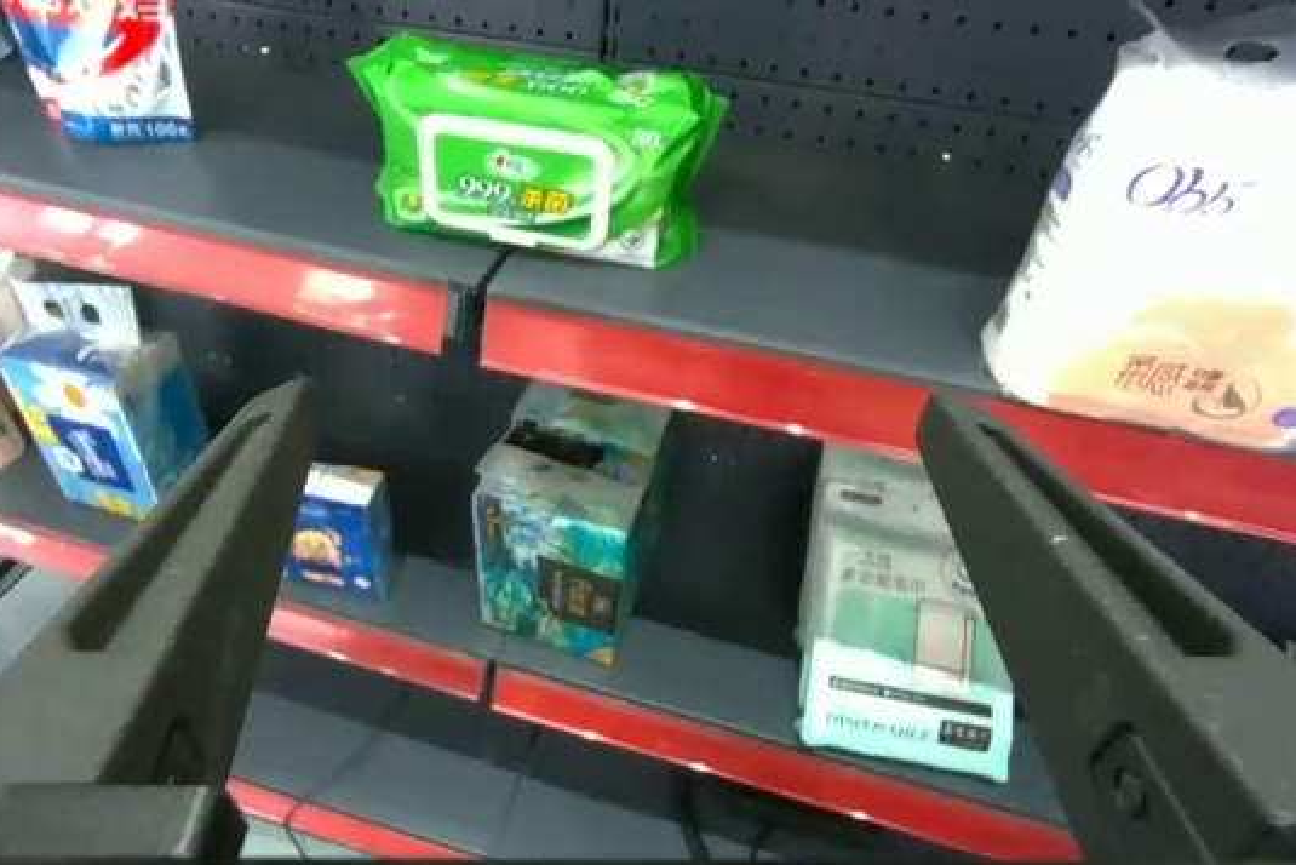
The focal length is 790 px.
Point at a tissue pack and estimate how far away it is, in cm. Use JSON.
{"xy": [568, 500], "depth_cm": 61.2}
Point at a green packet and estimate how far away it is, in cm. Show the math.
Pixel: (546, 146)
Endpoints: (384, 130), (693, 174)
Size in the image = √((693 - 384)² + (174 - 130)²) = 312 px
Real size ≈ 18.0 cm
Depth = focal length · real size / size in the image = 790 · 18.0 / 312 = 45.6 cm
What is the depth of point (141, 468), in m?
0.723
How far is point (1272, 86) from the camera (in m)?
0.315
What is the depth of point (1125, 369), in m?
0.388
